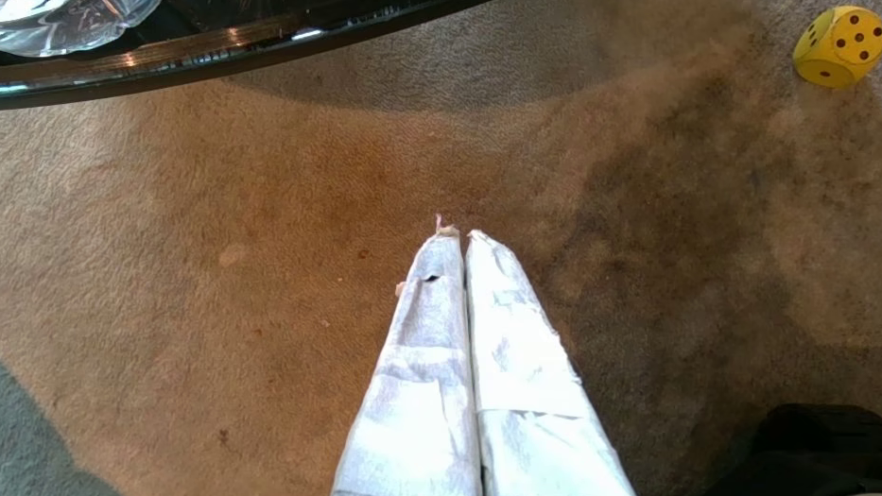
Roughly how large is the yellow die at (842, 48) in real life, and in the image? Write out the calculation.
Actual size ≈ 6.6 cm
Endpoints: (814, 20), (867, 73)
Size in pixels = √((867 − 814)² + (73 − 20)²) = 75 px
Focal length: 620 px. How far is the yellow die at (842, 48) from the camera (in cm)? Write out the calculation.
Depth = focal length × actual size ÷ size in pixels = 620 × 6.6 ÷ 75 = 54.6 cm
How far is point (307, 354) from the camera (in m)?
0.595
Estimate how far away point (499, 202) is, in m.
0.589
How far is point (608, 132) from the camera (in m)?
0.585
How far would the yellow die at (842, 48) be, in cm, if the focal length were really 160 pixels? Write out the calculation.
Depth = focal length × actual size ÷ size in pixels = 160 × 6.6 ÷ 75 = 14.1 cm
